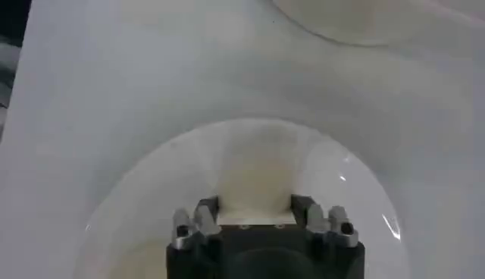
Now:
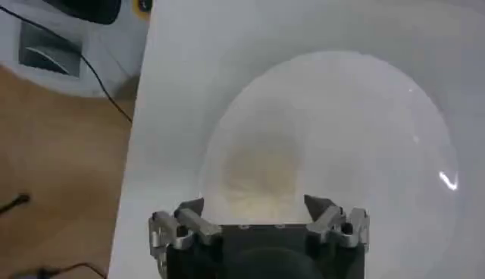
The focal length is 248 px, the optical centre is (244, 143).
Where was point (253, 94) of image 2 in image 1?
[144, 175]
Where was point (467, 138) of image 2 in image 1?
[422, 211]
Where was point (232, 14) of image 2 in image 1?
[126, 71]
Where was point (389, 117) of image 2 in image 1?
[325, 194]
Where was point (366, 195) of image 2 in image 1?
out of view
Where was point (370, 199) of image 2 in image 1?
out of view
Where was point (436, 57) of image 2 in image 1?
[383, 117]
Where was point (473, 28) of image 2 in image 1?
[421, 84]
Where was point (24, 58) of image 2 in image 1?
out of view
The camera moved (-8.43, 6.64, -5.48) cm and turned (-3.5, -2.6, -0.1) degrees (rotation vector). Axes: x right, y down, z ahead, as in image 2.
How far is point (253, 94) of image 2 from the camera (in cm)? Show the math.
Match in image 1: (144, 175)
Lens distortion: small
Corrected for the turn = (144, 175) rotated by (3.5, 2.6, 0.1) degrees = (157, 159)
Shift in x = 157 - 253 = -96 px
Pixels from centre = 157 - 244 = -87 px
Depth = (focal length * move right - pixels from centre * move ahead) / shift = (248 * (-8.43) - (-87) * (-5.48)) / (-96) = (-2090.64 - 476.76) / (-96) = -2567.4 / (-96) = 26.7 cm
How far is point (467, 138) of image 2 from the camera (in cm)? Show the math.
Match in image 1: (422, 211)
Lens distortion: small
Corrected for the turn = (422, 211) rotated by (3.5, 2.6, 0.1) degrees = (437, 197)
Shift in y = 197 - 138 = 59 px
Pixels from centre = 197 - 143 = 54 px
Depth = (focal length * move down - pixels from centre * move ahead) / shift = (248 * 6.64 - 54 * (-5.48)) / 59 = (1646.72 - (-295.92)) / 59 = 1942.64 / 59 = 32.9 cm
